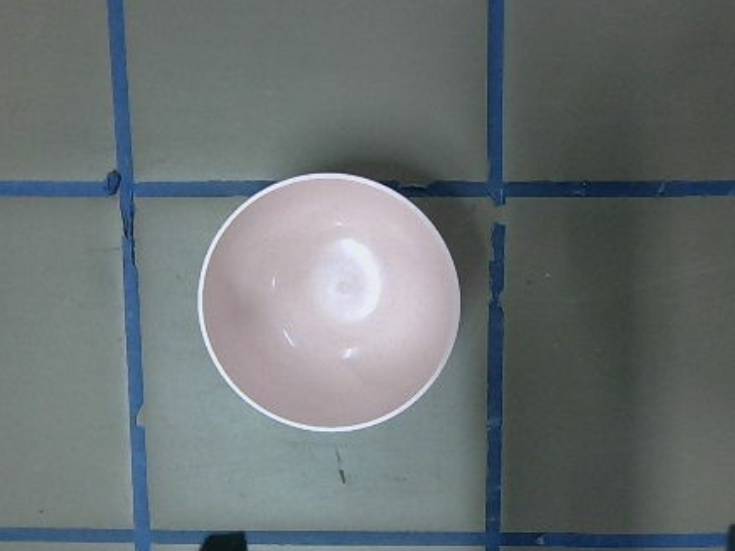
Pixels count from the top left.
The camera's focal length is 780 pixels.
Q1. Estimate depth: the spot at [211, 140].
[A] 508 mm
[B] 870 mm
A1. [A]

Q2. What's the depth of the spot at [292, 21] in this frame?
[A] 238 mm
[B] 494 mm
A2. [B]

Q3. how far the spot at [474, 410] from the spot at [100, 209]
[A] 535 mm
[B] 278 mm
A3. [B]

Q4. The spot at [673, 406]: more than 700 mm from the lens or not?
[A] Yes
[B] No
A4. [B]

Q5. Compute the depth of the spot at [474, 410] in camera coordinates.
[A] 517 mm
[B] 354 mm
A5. [A]

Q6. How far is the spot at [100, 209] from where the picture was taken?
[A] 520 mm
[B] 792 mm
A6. [A]

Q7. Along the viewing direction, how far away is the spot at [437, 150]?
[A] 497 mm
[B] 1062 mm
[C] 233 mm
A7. [A]

